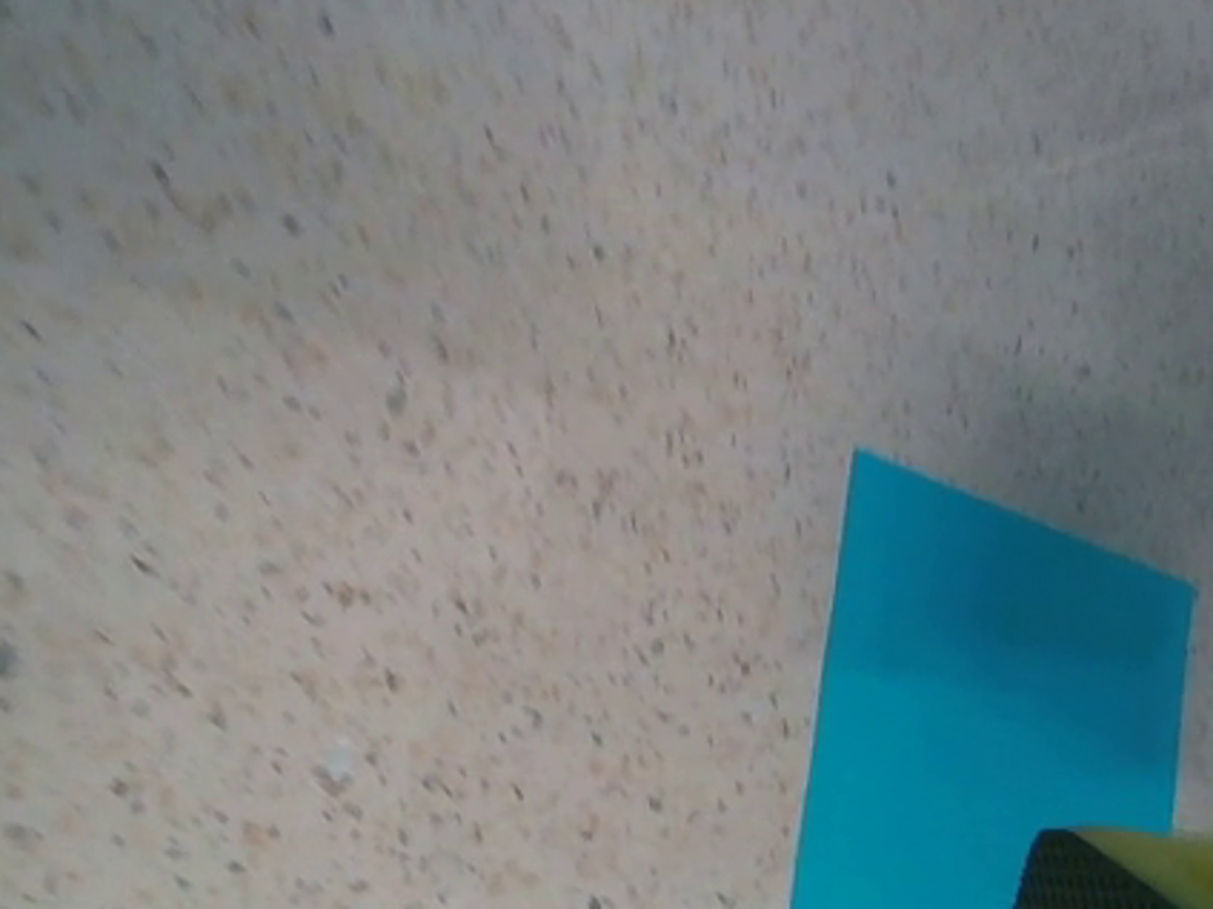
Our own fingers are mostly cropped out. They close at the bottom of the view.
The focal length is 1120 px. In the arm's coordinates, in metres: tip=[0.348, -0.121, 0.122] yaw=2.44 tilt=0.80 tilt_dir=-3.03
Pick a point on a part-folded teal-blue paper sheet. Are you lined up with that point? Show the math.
Part-folded teal-blue paper sheet: pixel (1005, 658)
Going straight down, the gripper lands at: (99, 709)
Gap right in the picture: about 0.264 m
Gap up in the picture: about -0.004 m
Picture right, in the arm's axes = (cos(yaw), sin(yaw)) = (cos(2.44), sin(2.44)) = (-0.764, 0.645)
Picture up, in the arm's axes = (-sin(yaw), cos(yaw)) = (-0.645, -0.764)
Move = gap right * picture right + gap up * picture up = 0.264 * (-0.764, 0.645) + (-0.004) * (-0.645, -0.764) = (-0.199, 0.173) m
New position = tip + move = (0.348, -0.121) + (-0.199, 0.173) = (0.149, 0.052) m
Distance to move = sqrt((-0.199)^2 + 0.173^2) = 0.264 m
Lined up (within 0.02 m)? 0.264 >= 0.02, so no
